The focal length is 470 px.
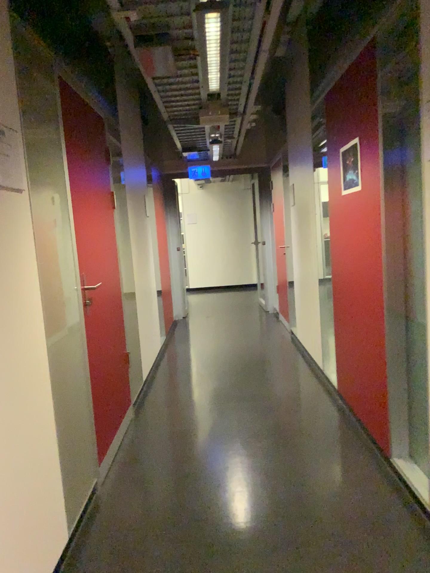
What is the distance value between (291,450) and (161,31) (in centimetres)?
240

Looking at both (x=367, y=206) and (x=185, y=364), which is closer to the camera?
(x=367, y=206)

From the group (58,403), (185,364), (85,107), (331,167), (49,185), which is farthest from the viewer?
(185,364)

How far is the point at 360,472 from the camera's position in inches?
96.2

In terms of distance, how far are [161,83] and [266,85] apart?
83cm

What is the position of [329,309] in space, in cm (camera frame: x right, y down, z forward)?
(91, 23, 372)

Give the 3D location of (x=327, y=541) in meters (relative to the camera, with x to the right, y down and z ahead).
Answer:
(0.46, 1.07, 1.93)

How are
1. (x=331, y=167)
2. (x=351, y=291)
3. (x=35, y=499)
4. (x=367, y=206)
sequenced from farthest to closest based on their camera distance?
(x=331, y=167), (x=351, y=291), (x=367, y=206), (x=35, y=499)

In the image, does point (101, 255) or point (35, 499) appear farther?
point (101, 255)

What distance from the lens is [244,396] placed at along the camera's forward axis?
3.68 m

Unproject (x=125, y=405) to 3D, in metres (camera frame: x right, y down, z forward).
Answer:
(-0.63, 0.89, 3.36)

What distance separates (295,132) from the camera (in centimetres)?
432

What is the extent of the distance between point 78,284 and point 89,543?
3.81 feet

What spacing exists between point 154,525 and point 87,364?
2.67 ft

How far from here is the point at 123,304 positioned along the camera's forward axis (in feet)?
11.3

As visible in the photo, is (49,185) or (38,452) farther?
(49,185)

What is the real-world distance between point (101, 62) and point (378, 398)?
3.15 meters

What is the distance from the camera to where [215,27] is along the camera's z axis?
237cm

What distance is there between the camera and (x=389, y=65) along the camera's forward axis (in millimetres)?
2156

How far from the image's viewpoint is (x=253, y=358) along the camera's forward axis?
4.72 meters

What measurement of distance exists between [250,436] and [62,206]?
179 centimetres

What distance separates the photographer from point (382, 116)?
2.18 m

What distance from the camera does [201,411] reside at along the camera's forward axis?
3412mm
